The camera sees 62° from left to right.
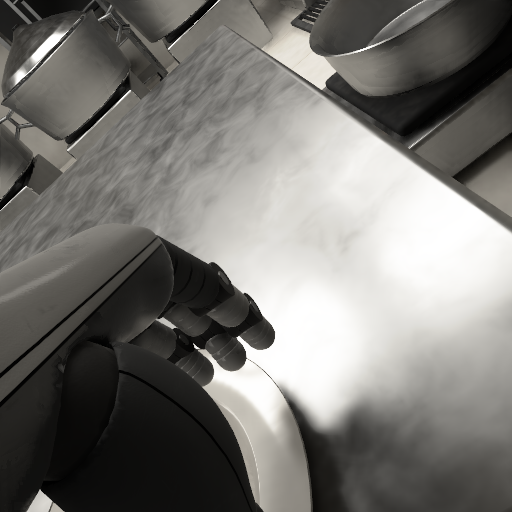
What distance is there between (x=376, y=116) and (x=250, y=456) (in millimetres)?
1422

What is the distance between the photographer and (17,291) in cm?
9.6

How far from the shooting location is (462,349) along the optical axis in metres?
0.25

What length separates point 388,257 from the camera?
0.33 m

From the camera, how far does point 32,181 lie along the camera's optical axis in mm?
3588

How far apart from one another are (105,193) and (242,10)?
2938mm

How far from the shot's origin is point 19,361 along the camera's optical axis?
0.08 m

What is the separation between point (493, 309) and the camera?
0.26m

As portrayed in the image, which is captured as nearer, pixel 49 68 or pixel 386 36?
pixel 386 36

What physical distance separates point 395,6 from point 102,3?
10.546ft

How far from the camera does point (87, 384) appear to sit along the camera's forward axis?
0.09 m

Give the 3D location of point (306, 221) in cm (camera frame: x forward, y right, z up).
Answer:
(41.1, 4.9, 3.4)

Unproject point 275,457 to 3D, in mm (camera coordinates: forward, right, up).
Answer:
(268, 12, -128)

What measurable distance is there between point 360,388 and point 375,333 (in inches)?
1.57

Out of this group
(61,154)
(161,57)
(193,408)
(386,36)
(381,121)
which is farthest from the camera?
(61,154)

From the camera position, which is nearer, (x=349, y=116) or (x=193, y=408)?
(x=193, y=408)

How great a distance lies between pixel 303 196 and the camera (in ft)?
1.44

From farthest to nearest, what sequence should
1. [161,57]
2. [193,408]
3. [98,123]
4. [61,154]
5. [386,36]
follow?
[61,154] > [161,57] > [98,123] > [386,36] > [193,408]

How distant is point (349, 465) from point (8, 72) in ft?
11.70

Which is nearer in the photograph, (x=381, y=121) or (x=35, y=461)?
(x=35, y=461)

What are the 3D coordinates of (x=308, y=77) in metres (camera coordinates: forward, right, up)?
(2.591, 0.322, 1.096)

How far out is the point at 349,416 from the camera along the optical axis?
272 mm

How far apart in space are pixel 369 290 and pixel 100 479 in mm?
258
